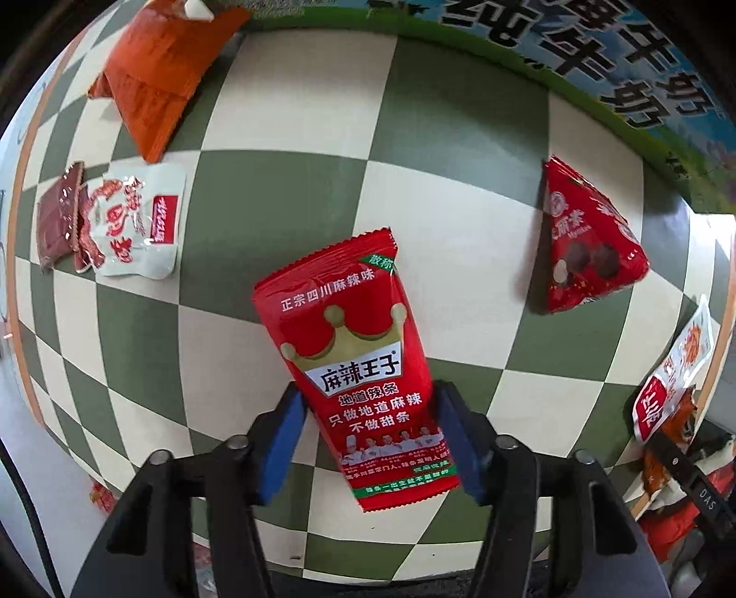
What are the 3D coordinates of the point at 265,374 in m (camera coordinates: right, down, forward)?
(-0.050, 0.029, 0.129)

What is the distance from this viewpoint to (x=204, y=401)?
0.440ft

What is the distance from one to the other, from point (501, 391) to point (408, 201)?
0.335 ft

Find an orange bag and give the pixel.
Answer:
(156, 77)

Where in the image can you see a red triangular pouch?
[588,243]

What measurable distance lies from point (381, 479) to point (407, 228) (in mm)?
113

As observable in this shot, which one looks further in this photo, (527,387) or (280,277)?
(527,387)

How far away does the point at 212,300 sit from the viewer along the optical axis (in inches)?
4.66

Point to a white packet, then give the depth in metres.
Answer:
[137,221], 0.104 metres

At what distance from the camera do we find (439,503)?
156mm

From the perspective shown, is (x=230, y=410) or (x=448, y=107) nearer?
(x=448, y=107)

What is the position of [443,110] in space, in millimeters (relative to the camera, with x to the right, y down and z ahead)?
(32, -87, 94)

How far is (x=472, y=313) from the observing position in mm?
119

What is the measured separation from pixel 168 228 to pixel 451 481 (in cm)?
18.7

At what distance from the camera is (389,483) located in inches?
4.62

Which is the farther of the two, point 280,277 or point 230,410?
point 230,410

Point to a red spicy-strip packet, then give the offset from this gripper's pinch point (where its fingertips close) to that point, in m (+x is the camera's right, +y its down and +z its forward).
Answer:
(359, 349), offset (-0.003, -0.023, -0.032)

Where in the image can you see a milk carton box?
(598, 55)

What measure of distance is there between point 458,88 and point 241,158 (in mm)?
102

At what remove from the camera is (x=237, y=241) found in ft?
0.364

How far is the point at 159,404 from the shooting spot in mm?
137

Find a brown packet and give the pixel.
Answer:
(55, 215)

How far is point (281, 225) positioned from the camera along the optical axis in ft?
0.359
